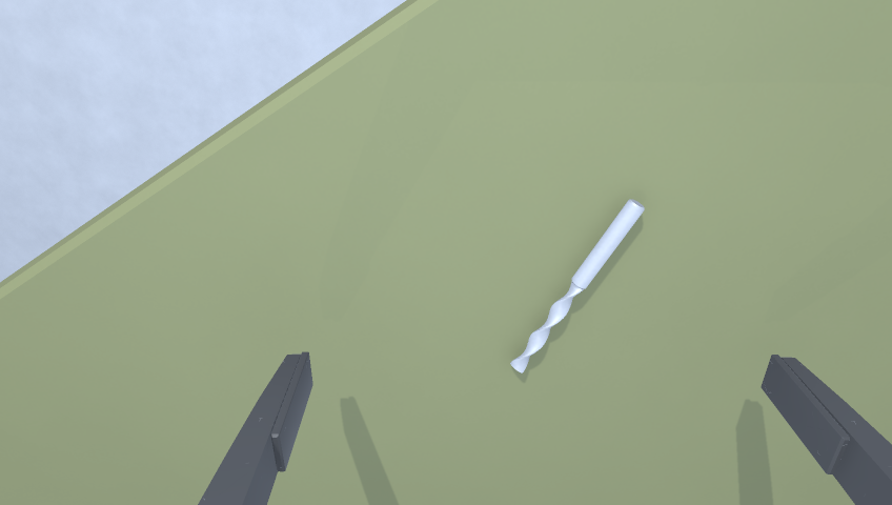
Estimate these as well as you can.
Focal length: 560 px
<question>What's the planar correction from the current tool axis to the drill bit at (x=583, y=278)?</question>
<answer>0.010 metres to the right, 0.019 metres up</answer>
<question>Is the arm lined up on pixel (x=232, y=268), give or take 0.032 metres?
1. No
2. Yes</question>
<answer>1. No</answer>
<question>Side of pixel (x=888, y=208) with respect to the end effector: left or right?
1. left
2. right</question>
<answer>2. right</answer>
<question>In 3D, how far are the fingertips from pixel (x=417, y=56)?
1. 0.116 metres
2. 0.074 metres</question>
<answer>2. 0.074 metres</answer>
<question>Would the gripper still be short of the drill bit at (x=583, y=278) after advancing 0.02 metres in the direction it points?
1. Yes
2. No</question>
<answer>2. No</answer>
